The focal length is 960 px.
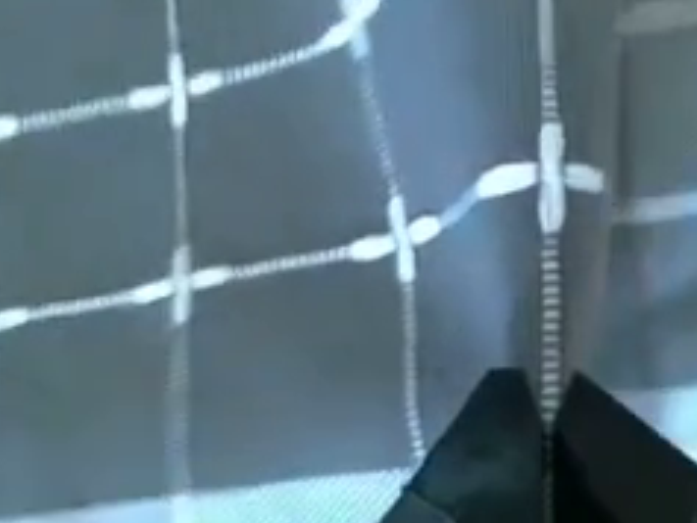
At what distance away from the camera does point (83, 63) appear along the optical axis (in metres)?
0.166

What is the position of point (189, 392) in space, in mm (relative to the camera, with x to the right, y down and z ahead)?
(-26, 22, 162)

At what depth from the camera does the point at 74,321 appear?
16.7 cm

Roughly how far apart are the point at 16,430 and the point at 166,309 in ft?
0.111

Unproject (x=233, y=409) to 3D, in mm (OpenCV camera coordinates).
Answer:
(-18, 24, 160)

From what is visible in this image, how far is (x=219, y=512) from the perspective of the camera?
16.0 centimetres

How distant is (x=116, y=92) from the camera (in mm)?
165

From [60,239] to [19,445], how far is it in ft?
0.117

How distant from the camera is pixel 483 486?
0.242 ft

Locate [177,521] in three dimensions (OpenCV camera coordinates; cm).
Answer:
(-2.8, 4.3, 16.2)

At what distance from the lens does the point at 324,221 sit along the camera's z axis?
0.154 m

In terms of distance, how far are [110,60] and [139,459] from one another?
6.7cm

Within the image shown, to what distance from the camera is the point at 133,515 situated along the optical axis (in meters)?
0.164

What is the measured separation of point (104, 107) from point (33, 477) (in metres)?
0.064

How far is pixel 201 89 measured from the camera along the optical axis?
161mm

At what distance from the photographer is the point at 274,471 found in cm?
15.8
